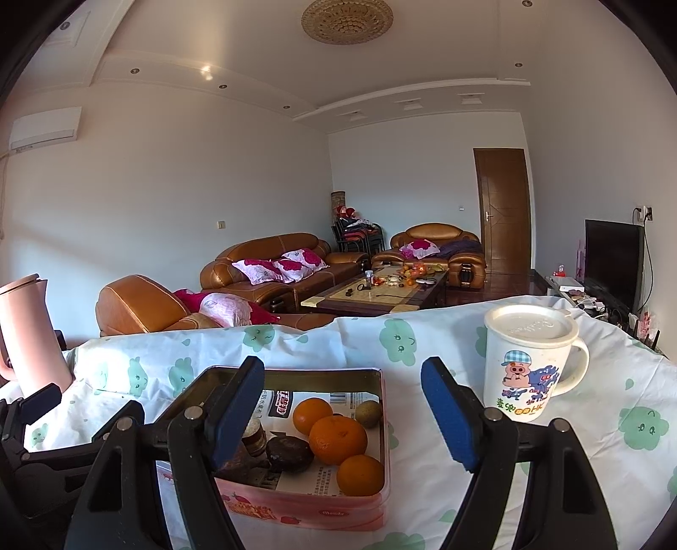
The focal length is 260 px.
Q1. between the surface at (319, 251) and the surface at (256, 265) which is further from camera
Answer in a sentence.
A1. The surface at (319, 251) is deeper.

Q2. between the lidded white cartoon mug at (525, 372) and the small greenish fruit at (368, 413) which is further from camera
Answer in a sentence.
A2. The small greenish fruit is deeper.

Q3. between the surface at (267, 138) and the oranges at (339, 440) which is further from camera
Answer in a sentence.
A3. The surface at (267, 138) is deeper.

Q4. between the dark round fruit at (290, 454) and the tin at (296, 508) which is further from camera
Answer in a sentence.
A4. The dark round fruit is deeper.

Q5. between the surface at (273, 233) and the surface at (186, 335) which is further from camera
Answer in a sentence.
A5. The surface at (273, 233) is deeper.

